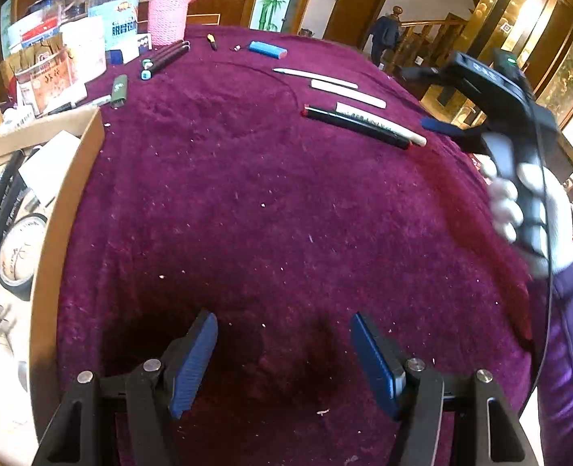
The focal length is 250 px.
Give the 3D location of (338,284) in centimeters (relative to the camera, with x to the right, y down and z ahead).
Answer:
(3.4, 3.4, 15.8)

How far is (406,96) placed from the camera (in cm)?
43.5

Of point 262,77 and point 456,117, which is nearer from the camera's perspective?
point 262,77

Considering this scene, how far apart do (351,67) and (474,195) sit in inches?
15.08

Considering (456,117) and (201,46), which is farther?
(456,117)

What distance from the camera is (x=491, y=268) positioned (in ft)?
0.70

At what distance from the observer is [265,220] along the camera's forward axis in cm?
17.2

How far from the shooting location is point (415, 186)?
24.7 cm

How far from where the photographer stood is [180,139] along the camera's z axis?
19.9 centimetres

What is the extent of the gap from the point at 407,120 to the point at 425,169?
14.2 cm

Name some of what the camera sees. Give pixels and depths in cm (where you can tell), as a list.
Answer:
- pink knitted holder (167,13)
- small gold-black pen (212,41): 37.8 cm
- cardboard box (72,202)
- blue case (267,49): 37.4 cm
- green lighter (119,91): 21.5 cm

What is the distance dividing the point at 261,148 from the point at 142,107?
0.492ft

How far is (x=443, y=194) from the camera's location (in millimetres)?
259

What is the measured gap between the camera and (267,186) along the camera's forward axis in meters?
0.19

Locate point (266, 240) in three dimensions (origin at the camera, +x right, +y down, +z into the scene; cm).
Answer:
(-1.3, 0.5, 16.3)

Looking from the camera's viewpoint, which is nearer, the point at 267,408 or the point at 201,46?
the point at 267,408

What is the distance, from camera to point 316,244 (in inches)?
6.74

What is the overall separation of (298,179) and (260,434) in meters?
0.18
